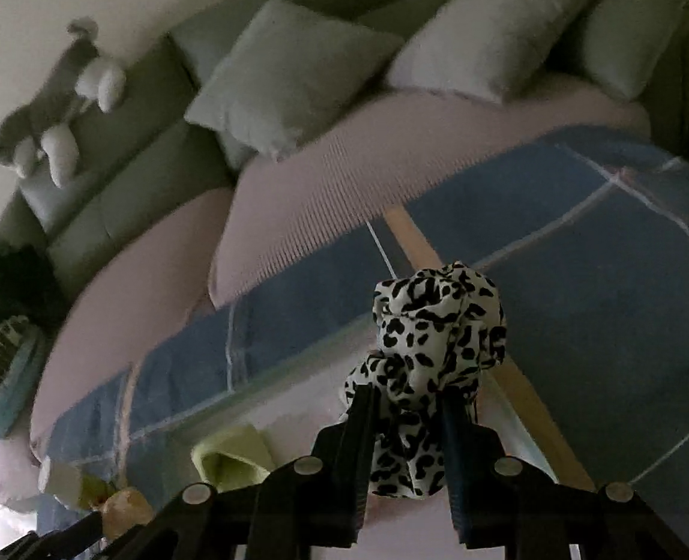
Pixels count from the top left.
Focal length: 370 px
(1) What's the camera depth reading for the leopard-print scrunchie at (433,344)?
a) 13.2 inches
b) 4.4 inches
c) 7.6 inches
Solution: b)
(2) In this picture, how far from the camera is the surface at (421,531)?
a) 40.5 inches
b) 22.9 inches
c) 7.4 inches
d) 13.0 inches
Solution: c)
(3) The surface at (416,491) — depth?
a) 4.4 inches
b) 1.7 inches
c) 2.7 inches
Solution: a)
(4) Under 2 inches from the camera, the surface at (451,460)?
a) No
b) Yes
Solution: a)
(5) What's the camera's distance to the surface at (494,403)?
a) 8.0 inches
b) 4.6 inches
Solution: a)
